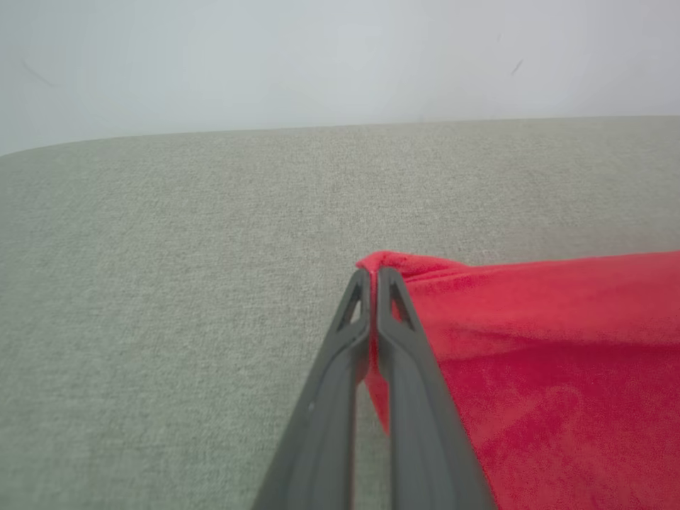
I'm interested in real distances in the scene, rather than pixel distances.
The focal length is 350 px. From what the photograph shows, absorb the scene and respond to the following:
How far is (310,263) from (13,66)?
482 mm

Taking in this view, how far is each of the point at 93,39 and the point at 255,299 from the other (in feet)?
1.372

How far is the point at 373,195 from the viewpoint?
0.219 metres

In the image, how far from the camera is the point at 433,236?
0.187m

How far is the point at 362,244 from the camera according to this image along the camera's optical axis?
0.187 metres

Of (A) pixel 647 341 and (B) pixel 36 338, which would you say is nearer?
(A) pixel 647 341

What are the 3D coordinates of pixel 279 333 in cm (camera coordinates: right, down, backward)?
(-2.6, 3.5, -15.3)

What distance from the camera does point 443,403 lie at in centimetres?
6.2

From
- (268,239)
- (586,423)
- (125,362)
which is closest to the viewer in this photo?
(586,423)

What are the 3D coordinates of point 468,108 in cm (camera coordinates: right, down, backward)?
(17.6, -20.2, -46.1)

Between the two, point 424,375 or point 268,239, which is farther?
point 268,239

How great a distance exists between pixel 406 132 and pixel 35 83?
449 millimetres

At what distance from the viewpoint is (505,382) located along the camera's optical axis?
134 mm

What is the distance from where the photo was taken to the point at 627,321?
144mm

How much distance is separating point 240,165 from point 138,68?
27.6 centimetres

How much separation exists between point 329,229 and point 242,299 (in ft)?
0.206

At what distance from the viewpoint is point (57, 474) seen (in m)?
0.121

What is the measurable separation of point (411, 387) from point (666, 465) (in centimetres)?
12.7

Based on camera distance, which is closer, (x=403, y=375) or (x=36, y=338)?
(x=403, y=375)

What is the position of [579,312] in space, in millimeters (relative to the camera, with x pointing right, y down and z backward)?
(112, 26, -148)

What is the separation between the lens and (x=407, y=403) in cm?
6.4

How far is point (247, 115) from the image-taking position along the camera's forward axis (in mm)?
461

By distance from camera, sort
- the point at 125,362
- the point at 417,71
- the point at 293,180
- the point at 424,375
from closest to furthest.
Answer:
the point at 424,375 → the point at 125,362 → the point at 293,180 → the point at 417,71
